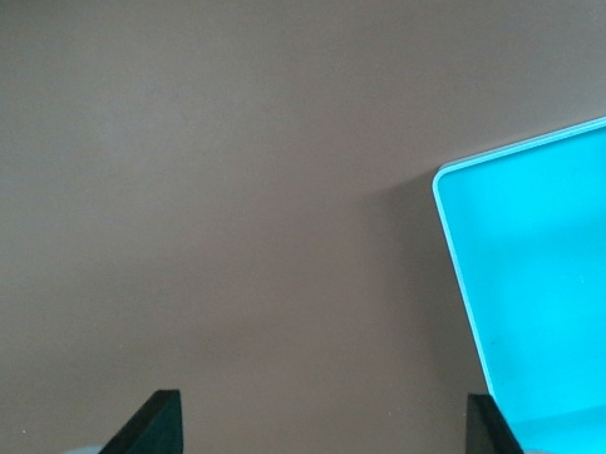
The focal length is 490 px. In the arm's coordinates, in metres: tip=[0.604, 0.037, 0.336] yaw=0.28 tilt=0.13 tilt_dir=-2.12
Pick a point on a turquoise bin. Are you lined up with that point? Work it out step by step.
Turquoise bin: pixel (604, 235)
Going straight down, the gripper lands at: (379, 218)
Offset right in the image ≈ 0.223 m
Offset up in the image ≈ -0.016 m
Image right, in the arm's axes = (cos(yaw), sin(yaw)) = (cos(0.28), sin(0.28)) = (0.961, 0.276)
Image up, in the arm's axes = (-sin(yaw), cos(yaw)) = (-0.276, 0.961)
Move = offset right × image right + offset up × image up = 0.223 × (0.961, 0.276) + (-0.016) × (-0.276, 0.961) = (0.219, 0.046) m
Target = tip + move = (0.604, 0.037) + (0.219, 0.046) = (0.823, 0.083) m
Distance to move = √(0.219² + 0.046²) = 0.224 m
Lined up (within 0.02 m)? 0.224 ≥ 0.02, so no
